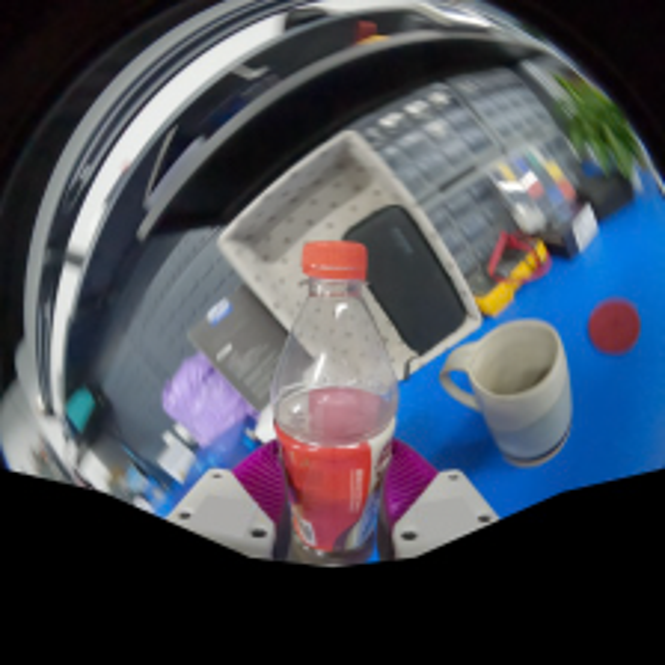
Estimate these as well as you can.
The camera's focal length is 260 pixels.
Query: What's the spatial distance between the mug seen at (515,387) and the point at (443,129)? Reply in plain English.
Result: In the real scene, the mug seen at (515,387) and the point at (443,129) are separated by 16.9 inches, point to point.
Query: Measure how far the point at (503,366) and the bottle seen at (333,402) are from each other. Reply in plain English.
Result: The point at (503,366) and the bottle seen at (333,402) are 6.5 inches apart.
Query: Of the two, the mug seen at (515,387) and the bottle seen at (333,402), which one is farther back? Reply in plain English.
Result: Of the pair the mug seen at (515,387) and the bottle seen at (333,402), the one farther out is the mug.
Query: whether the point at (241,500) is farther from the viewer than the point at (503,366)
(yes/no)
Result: no
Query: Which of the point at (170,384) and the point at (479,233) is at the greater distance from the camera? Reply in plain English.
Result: Of the point at (170,384) and the point at (479,233), the one sitting further away is the point at (170,384).
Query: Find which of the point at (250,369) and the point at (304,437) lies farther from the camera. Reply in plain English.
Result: Out of the point at (250,369) and the point at (304,437), the one further from the camera is the point at (250,369).
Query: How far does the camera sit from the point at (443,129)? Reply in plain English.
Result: As far as I can tell, the point at (443,129) is 12.5 inches from the camera.
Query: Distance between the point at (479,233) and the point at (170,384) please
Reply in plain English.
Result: The distance separating the point at (479,233) and the point at (170,384) is roughly 27.2 inches.
